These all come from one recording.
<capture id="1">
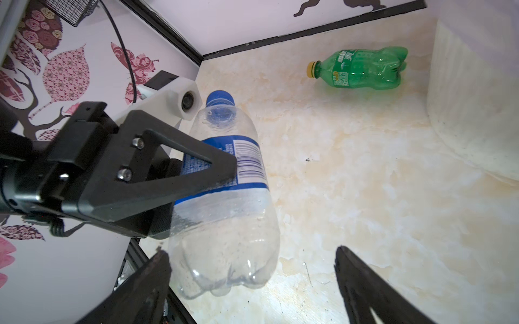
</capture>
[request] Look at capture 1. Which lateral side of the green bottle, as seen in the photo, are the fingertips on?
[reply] Left
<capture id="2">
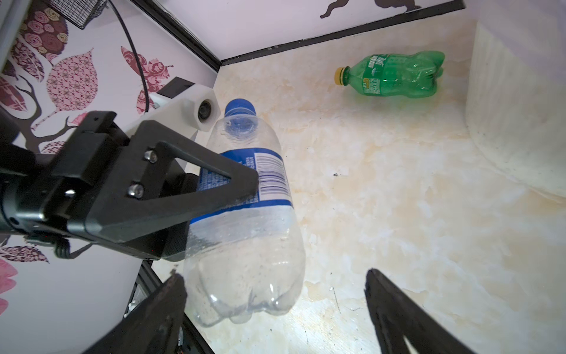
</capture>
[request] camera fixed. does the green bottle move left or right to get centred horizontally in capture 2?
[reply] Left
